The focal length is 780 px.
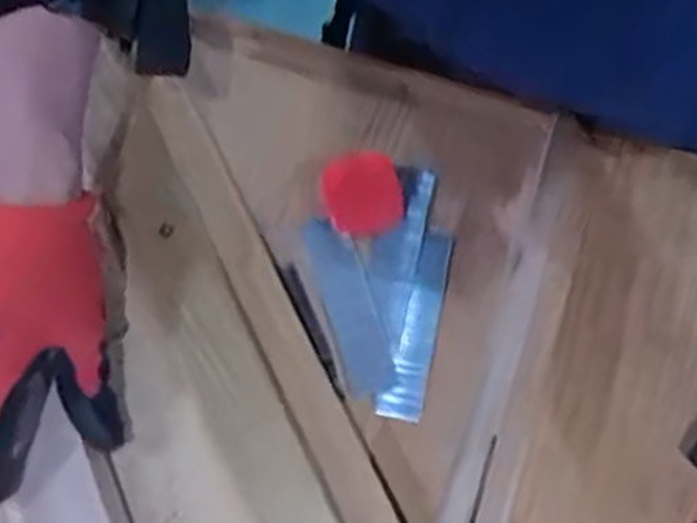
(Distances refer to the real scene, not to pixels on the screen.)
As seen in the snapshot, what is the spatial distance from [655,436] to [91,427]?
319mm

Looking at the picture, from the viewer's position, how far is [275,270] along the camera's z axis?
47.7 cm

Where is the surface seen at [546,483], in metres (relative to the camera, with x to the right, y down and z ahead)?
(0.114, 0.128, 0.449)

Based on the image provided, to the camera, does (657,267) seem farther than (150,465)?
Yes

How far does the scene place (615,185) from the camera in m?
0.497

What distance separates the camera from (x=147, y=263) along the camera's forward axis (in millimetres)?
453

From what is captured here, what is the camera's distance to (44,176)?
39.7 cm

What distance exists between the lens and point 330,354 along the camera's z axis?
1.533 ft

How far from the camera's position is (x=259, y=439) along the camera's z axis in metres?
0.434

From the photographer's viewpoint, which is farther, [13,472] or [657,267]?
[657,267]

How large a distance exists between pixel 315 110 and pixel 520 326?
0.203 m

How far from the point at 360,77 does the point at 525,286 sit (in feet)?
0.626

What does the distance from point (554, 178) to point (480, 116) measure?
7.3 cm

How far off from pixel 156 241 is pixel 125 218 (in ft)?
0.074

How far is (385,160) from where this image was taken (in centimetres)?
49.9

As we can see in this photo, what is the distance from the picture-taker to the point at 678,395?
18.07 inches

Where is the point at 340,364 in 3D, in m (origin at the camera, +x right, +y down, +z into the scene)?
(-0.005, 0.061, 0.466)

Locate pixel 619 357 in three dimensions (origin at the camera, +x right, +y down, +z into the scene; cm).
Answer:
(16.4, 5.8, 46.8)

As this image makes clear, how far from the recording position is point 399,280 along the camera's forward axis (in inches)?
19.10

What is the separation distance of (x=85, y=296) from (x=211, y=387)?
3.31 inches
